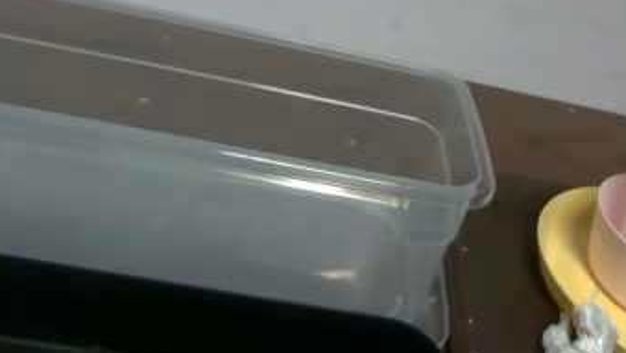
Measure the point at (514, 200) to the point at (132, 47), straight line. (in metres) 0.280
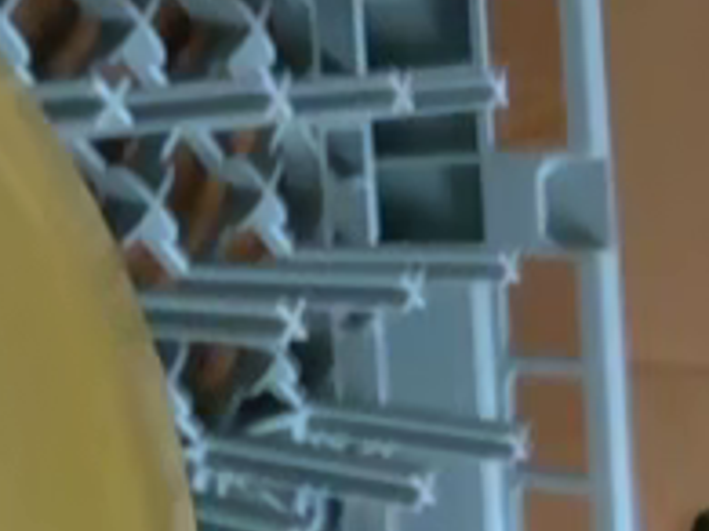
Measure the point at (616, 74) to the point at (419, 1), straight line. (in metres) 0.200
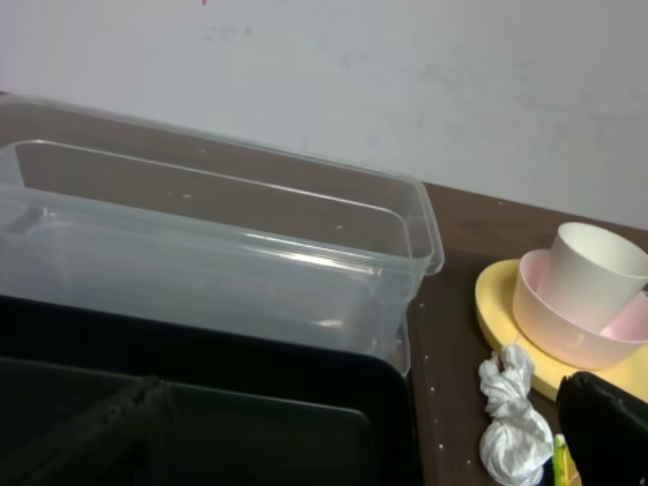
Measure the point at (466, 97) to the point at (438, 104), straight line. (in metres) 0.037
